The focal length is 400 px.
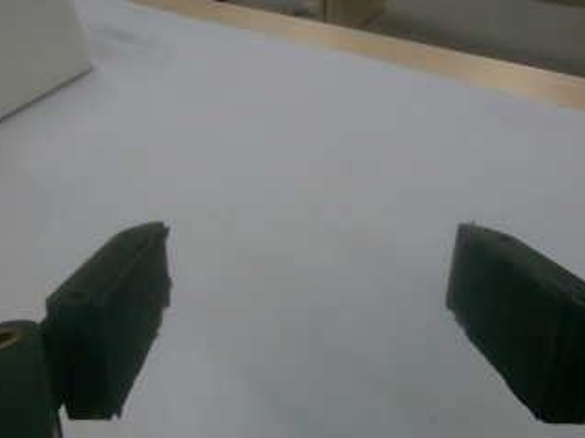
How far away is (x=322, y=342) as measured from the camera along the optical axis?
19.9 centimetres

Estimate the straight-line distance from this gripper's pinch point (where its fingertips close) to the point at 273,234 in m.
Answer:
0.132

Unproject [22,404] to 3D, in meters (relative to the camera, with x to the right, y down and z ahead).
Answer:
(-0.034, 0.024, 0.048)

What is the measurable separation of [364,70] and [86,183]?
0.259 metres

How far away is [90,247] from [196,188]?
77 millimetres

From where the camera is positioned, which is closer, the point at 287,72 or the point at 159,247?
the point at 159,247

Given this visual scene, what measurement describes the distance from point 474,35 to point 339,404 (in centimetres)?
204.2

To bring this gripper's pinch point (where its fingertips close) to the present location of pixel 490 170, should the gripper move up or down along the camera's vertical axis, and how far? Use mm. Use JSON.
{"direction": "up", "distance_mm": 39}

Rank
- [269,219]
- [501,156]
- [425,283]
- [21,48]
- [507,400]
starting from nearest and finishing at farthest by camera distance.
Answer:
[507,400]
[425,283]
[269,219]
[501,156]
[21,48]

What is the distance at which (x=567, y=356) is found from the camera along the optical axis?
69mm

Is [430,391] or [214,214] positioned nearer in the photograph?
[430,391]

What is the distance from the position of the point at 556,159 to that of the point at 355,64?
18.8 centimetres

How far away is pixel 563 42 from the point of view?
1747mm

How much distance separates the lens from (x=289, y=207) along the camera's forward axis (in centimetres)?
25.9

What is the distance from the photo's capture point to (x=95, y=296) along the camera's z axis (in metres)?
0.065

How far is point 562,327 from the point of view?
68 millimetres

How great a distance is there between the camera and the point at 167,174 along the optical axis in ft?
0.924

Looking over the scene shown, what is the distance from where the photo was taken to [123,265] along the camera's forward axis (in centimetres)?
7.5

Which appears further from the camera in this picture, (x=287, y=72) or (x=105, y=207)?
(x=287, y=72)

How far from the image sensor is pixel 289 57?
1.286 feet

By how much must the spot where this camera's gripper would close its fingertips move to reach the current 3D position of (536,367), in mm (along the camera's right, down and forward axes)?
(41, 20, -40)

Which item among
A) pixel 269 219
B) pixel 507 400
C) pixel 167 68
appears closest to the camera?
pixel 507 400

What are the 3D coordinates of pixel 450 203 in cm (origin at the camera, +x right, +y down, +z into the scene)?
(10.0, -1.0, 25.8)

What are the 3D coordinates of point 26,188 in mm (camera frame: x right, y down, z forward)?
(-191, -22, 275)

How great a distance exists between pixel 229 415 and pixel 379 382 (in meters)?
0.070

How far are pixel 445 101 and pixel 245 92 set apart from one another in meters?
0.168

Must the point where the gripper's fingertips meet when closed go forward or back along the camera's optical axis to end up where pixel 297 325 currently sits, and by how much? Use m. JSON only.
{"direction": "forward", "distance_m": 0.092}
